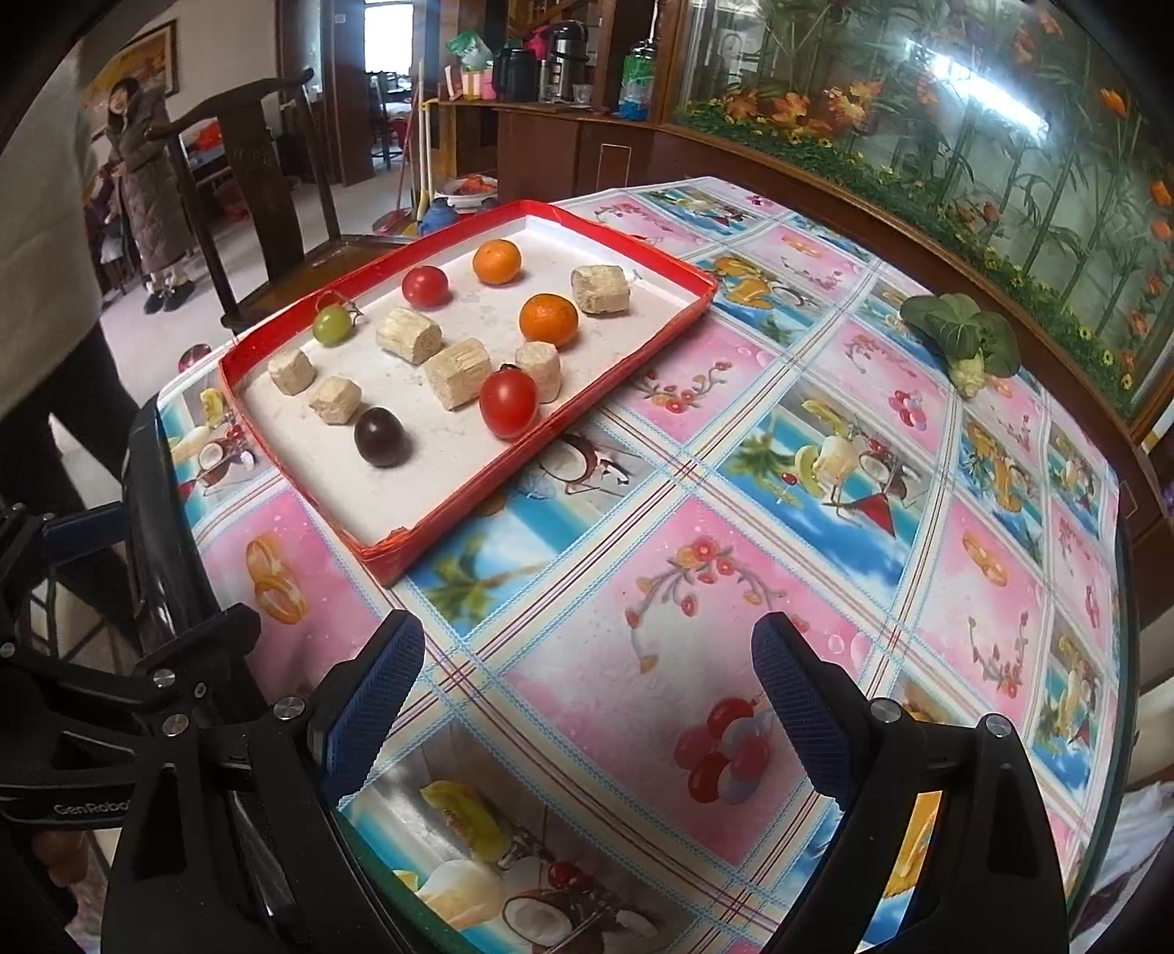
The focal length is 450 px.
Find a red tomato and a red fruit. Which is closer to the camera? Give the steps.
Red tomato: at (507, 392), depth ≈ 20.7 cm
Red fruit: at (703, 780), depth ≈ 14.0 cm
Compare the depths: 14.0 < 20.7
Closer: red fruit
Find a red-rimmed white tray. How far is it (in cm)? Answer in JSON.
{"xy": [389, 514], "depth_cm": 19.2}
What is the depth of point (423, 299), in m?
0.27
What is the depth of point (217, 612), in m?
0.15
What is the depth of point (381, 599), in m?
0.17
